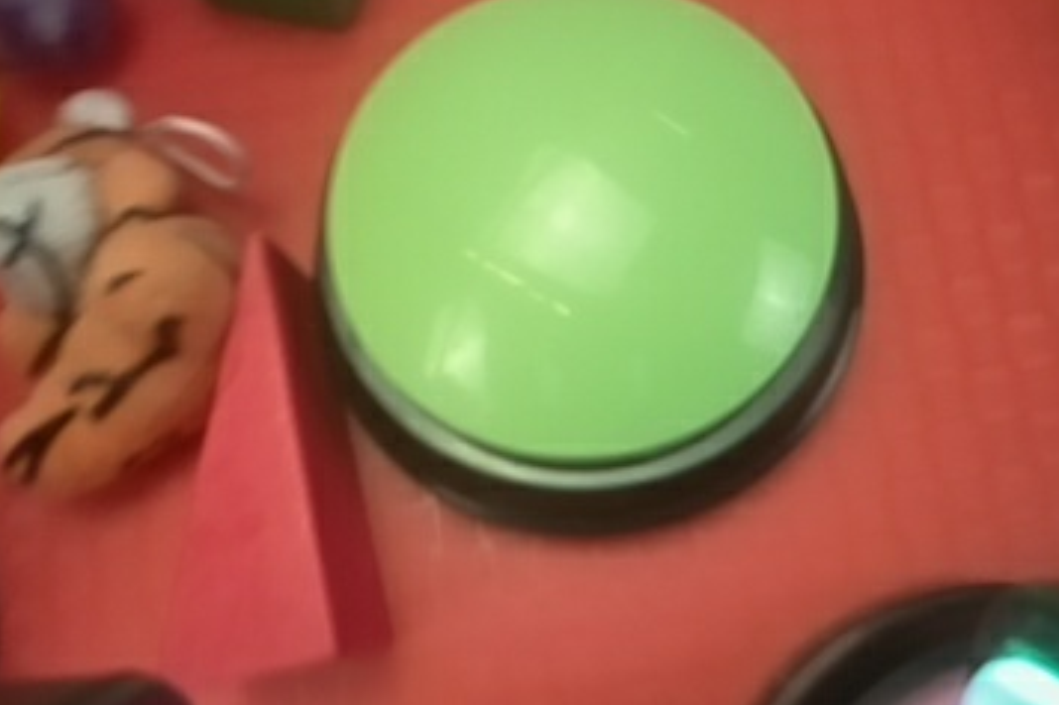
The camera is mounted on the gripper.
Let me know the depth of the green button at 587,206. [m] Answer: ~0.131 metres
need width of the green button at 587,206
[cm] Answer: ~6.9 centimetres
